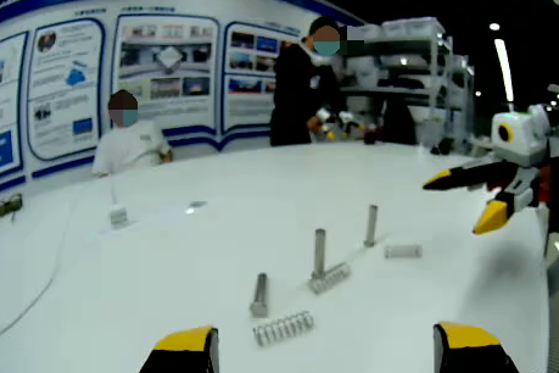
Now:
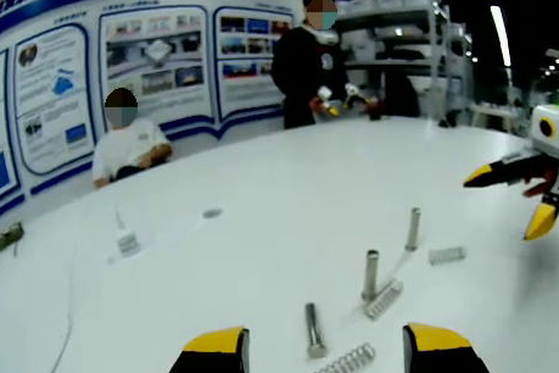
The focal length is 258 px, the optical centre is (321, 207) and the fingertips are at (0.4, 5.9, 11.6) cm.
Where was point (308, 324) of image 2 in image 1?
[257, 290]
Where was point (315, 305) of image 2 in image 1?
[267, 276]
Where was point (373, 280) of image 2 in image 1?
[322, 261]
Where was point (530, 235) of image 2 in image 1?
[479, 229]
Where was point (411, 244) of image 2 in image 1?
[369, 239]
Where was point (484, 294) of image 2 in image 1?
[433, 285]
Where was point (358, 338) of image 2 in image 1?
[299, 306]
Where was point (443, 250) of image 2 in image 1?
[400, 246]
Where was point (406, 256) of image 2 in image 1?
[363, 250]
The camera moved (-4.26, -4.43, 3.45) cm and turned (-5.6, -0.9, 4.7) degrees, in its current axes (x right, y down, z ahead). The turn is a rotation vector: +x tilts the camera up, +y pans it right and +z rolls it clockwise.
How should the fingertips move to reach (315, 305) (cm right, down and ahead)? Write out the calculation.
Same point in image 1: (267, 276)
Lens distortion: small
Corrected for the turn = (267, 276) rotated by (5.6, 0.9, -4.7) degrees = (277, 253)
Shift in y = 253 - 305 = -52 px
Pixels from centre = 253 - 207 = 46 px
Depth = (focal length * move down - pixels from centre * move ahead) / shift = (258 * (-4.43) - 46 * 3.45) / (-52) = (-1142.94 - 158.7) / (-52) = -1301.64 / (-52) = 25.0 cm
Right of the camera ≈ -0.6 cm
Down from the camera ≈ 10.0 cm
From the fingertips = (right, down, depth) - fingertips = (-0.6, 10.0, 25.0) - (0.4, 5.9, 11.6) = (-1.0, 4.1, 13.4) cm
Would the fingertips close on that exact spot? no
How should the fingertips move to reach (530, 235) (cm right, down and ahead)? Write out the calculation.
Same point in image 1: (479, 229)
Lens distortion: too large to triangulate
Depth by eye ≈ 19.6 cm
Right of the camera ≈ 21.1 cm
Down from the camera ≈ 2.8 cm
From the fingertips = (right, down, depth) - fingertips = (21.1, 2.8, 19.6) - (0.4, 5.9, 11.6) = (20.7, -3.1, 8.0) cm
Would the fingertips close on that exact spot? no
